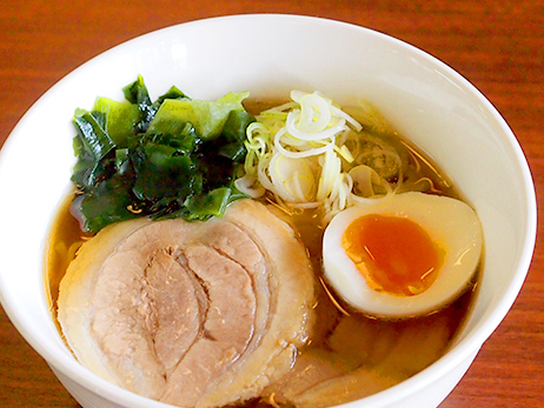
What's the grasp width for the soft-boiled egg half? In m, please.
The soft-boiled egg half: about 0.05 m.

